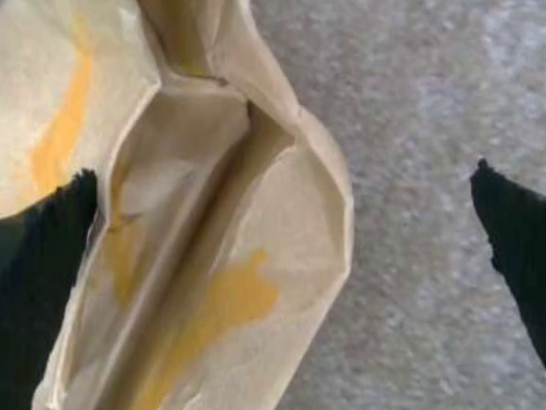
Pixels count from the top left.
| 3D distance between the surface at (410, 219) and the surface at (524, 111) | 4.9 cm |
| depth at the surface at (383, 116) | 17.0 cm |
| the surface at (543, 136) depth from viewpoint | 16.8 cm |
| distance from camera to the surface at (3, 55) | 16.8 cm |
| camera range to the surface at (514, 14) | 16.7 cm |
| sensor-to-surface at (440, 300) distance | 17.0 cm |
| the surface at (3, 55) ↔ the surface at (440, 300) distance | 17.5 cm |
